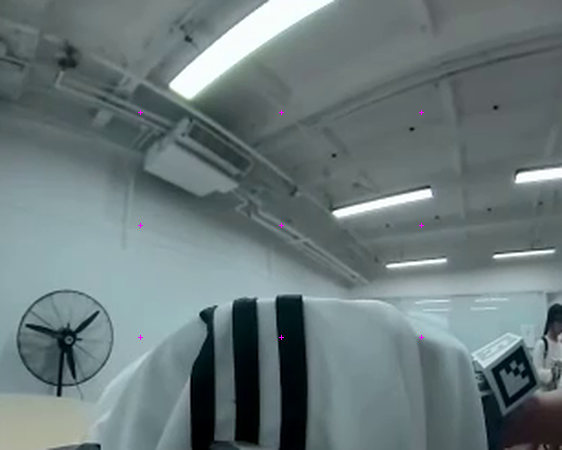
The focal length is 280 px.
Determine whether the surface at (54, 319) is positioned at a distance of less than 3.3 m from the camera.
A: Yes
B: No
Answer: A
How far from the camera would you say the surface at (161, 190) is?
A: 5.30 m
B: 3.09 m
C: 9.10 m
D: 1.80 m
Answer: B
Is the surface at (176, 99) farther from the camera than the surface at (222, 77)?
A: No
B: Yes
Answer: A
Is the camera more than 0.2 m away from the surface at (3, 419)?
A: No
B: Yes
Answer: B
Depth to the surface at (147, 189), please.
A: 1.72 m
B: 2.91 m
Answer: B
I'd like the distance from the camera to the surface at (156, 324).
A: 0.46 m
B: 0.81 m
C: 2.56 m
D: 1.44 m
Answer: C
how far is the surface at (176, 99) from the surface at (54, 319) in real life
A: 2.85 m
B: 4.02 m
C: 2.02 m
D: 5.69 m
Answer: C
